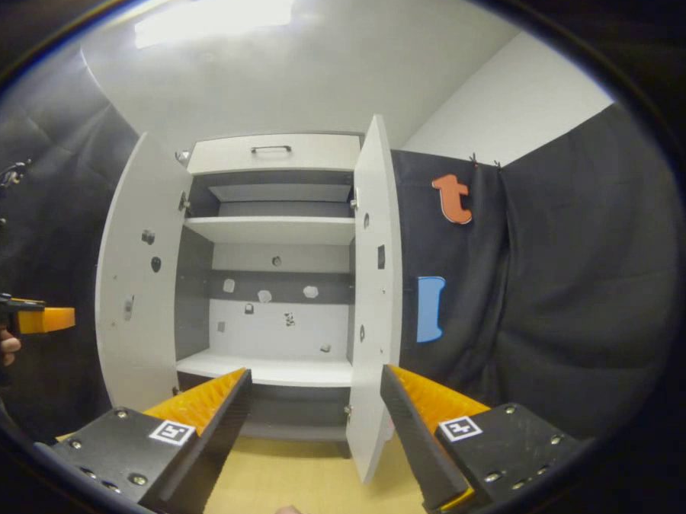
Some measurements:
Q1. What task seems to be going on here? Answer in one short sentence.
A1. A gripper seems to be working at a white cabinet, perhaps opening or closing its doors.

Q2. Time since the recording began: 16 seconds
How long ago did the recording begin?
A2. 16 seconds ago

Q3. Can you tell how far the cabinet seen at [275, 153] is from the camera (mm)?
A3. 636 mm

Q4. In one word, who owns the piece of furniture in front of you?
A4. Unknown

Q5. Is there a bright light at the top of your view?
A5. Yes, there is.

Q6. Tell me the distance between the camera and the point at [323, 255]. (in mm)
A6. 894 mm

